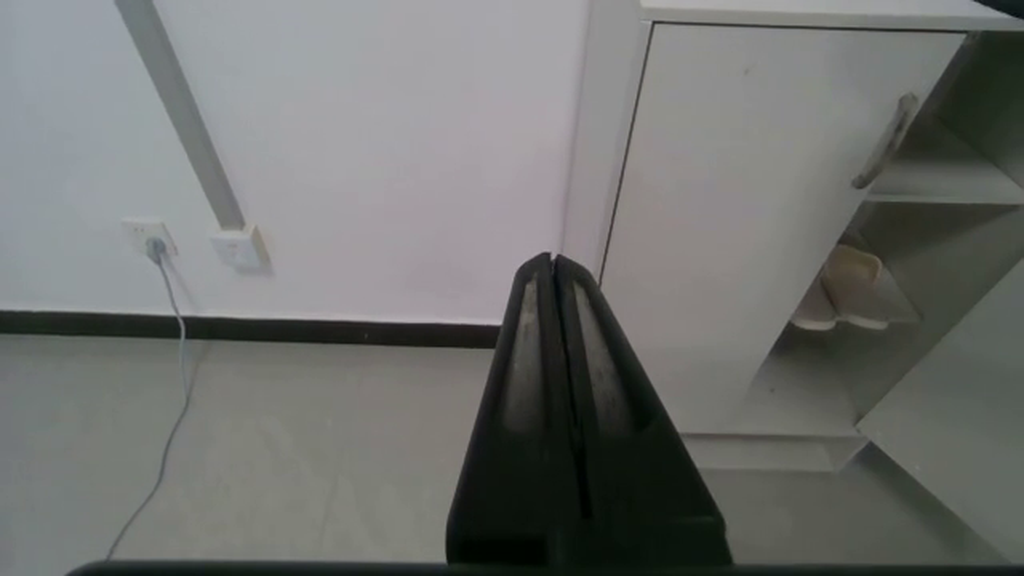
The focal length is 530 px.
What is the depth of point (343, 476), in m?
0.948
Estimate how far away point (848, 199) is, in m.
0.520
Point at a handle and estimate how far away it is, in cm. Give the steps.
Position in the image: (885, 141)
Endpoints: (862, 187), (914, 95)
Size in the image = √((914 - 862)² + (187 - 95)²) = 106 px
Physical size ≈ 8.8 cm
Depth = focal length × physical size / size in the image = 530 × 8.8 / 106 = 44.0 cm
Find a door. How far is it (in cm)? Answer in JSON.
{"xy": [751, 208], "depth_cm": 52.4}
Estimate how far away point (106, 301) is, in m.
1.073
